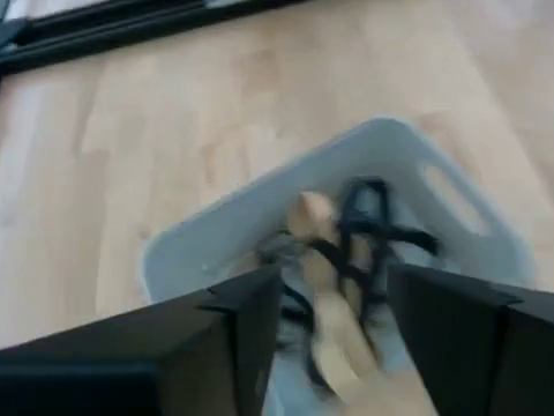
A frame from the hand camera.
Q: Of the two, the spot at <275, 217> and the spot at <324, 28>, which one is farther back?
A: The spot at <324, 28>
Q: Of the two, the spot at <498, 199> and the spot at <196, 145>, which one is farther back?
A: The spot at <196, 145>
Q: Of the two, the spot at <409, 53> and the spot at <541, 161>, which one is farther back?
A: The spot at <409, 53>
